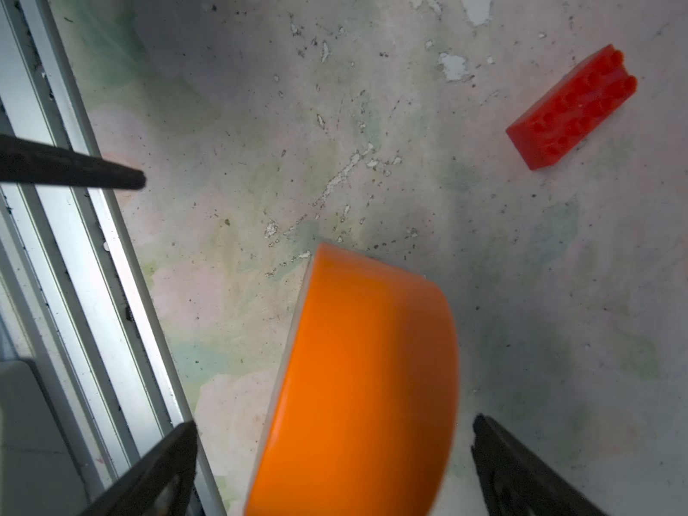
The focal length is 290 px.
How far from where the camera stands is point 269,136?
0.605ft

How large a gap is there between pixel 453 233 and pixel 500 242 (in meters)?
0.035

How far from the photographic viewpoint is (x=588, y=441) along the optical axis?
0.239 meters

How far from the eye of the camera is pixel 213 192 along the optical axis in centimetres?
18.4

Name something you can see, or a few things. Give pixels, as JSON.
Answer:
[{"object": "orange brick", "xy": [361, 379]}]

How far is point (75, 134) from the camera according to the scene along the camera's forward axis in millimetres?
171

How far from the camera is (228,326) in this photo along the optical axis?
0.194 meters

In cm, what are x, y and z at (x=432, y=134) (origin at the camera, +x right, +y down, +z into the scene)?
(5.8, -7.5, 19.7)

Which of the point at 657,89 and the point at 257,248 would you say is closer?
the point at 257,248

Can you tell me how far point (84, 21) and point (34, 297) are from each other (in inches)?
6.34

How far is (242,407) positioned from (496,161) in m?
0.238

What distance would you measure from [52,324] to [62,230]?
0.195ft

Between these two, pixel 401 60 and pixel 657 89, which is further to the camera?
pixel 657 89

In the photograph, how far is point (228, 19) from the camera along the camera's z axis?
17.4cm

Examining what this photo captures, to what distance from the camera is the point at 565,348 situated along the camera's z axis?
22.7 centimetres

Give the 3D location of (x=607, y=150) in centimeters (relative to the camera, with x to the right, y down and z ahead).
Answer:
(18.1, -6.9, 21.4)

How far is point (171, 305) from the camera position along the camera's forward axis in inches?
7.41
